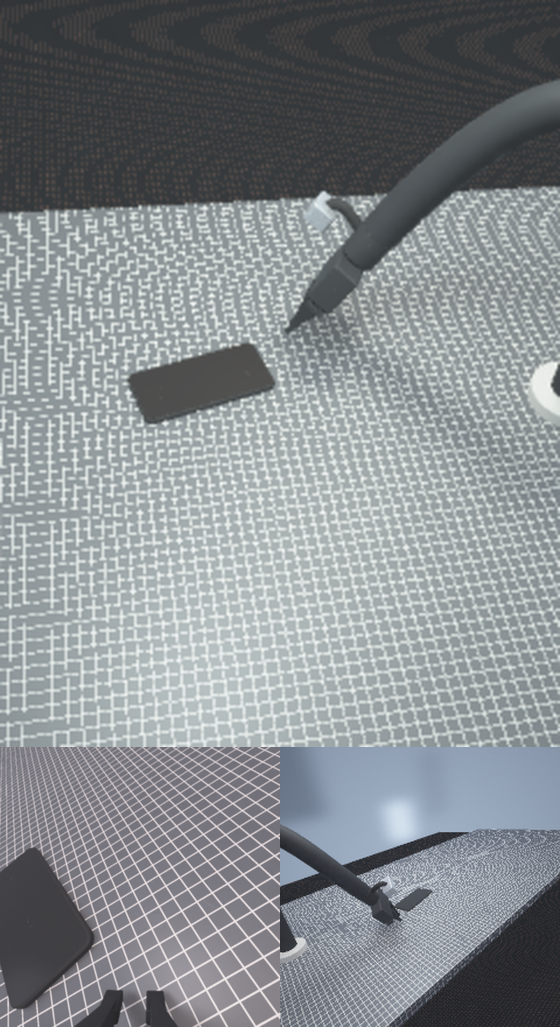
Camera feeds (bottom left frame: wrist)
Can you tell if pixel [105, 785] is more than 20 cm away from the camera? (Y/N)
=> Y
Pixel [137, 760] vs the phone at [33, 927], which is nearer the lens?
=> It looks like the phone at [33, 927] is nearer.
What is the distance between pixel [171, 819] and the phone at [33, 927], measured point to point?
=> 15.4 cm or so.
Is it pixel [45, 861] or pixel [171, 819] that's farther from the camera?
=> Pixel [45, 861] lies farther out.
Depth of pixel [35, 917] from the viewer?
=> Somewhere near 18.1 cm.
Let me know whether pixel [101, 946] is farther from the camera than 20 cm. (Y/N)
=> N
Tell me if pixel [249, 850] is beyond 8 cm from the camera. (Y/N)
=> Y
